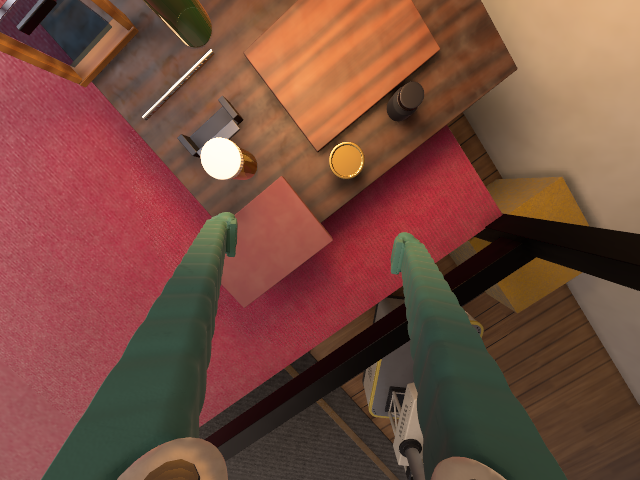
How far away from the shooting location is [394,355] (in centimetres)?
128.1

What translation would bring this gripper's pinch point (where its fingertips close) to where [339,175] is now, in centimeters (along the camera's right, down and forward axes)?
(4.9, -14.7, 24.2)

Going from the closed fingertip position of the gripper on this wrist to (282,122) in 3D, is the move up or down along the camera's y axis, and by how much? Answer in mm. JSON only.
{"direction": "up", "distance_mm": 279}

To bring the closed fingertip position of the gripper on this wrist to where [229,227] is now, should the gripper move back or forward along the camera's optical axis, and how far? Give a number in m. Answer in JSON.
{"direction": "back", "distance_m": 0.049}

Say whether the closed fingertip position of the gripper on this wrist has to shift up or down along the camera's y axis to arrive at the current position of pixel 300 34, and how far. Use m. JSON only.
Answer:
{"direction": "up", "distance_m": 0.439}

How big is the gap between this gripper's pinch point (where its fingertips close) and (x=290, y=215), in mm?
298

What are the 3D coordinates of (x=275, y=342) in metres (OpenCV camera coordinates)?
(-0.156, 0.360, 0.845)

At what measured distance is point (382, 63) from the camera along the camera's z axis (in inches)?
20.65

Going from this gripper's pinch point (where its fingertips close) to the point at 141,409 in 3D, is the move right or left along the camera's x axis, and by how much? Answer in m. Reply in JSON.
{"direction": "left", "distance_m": 0.035}

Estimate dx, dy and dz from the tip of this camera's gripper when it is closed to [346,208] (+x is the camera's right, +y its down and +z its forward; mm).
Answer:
(87, -98, 440)

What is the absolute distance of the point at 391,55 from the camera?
1.710 feet

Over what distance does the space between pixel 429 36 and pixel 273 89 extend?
352 mm

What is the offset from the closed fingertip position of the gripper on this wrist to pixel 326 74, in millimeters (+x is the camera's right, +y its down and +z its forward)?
(19, -365, 226)

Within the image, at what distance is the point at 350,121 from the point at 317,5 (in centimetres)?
23.5

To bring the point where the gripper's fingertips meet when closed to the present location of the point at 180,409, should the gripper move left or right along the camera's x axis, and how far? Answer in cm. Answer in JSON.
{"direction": "left", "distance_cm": 2.8}

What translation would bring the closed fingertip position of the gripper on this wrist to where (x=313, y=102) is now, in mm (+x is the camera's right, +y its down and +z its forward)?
(-10, -310, 238)

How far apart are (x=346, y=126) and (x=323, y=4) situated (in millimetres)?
241

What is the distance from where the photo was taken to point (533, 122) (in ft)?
3.19

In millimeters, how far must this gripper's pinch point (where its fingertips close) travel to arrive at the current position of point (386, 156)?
387

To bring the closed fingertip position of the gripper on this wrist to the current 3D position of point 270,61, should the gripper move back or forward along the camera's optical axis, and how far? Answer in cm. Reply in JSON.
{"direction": "forward", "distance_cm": 22.1}
